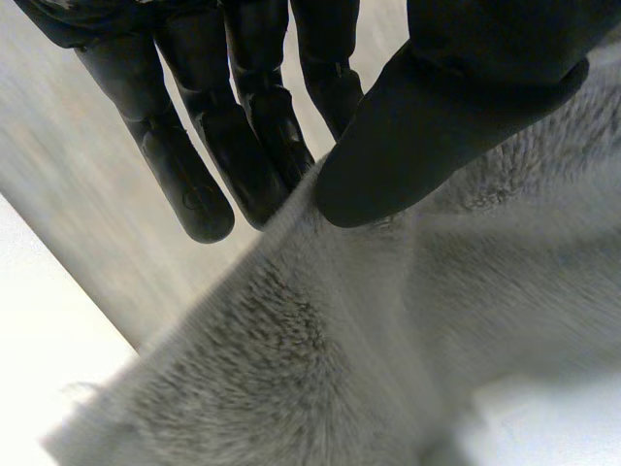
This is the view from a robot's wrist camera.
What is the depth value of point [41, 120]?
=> Roughly 599 millimetres.
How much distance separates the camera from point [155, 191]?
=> Roughly 656 millimetres.
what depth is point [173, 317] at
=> Roughly 717 millimetres.
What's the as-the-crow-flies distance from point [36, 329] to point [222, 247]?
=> Roughly 318 millimetres.
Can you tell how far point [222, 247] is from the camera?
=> Roughly 700 millimetres.
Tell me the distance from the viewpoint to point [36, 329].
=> Roughly 598 millimetres.
